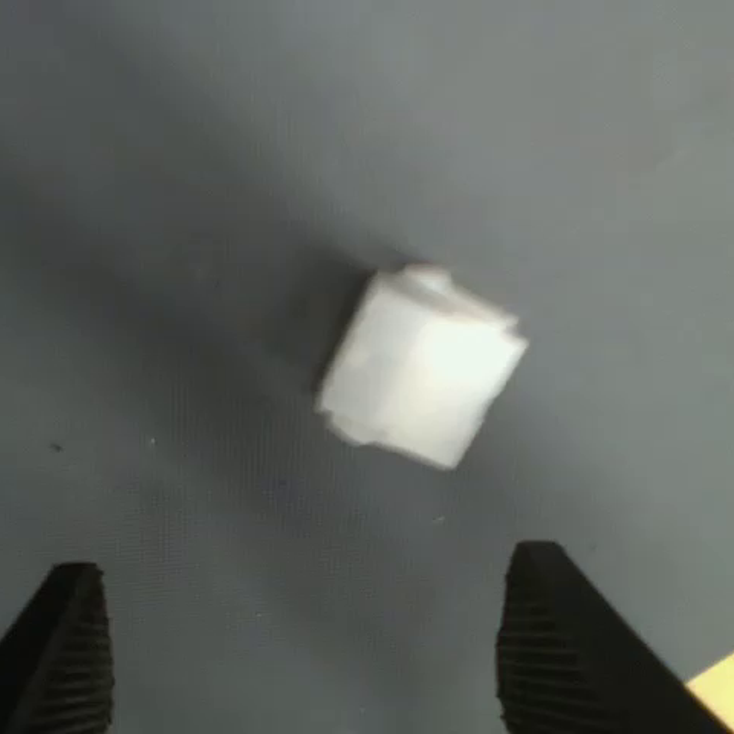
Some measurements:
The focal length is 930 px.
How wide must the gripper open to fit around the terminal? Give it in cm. The real-world width of the terminal is close to 2.7 cm.
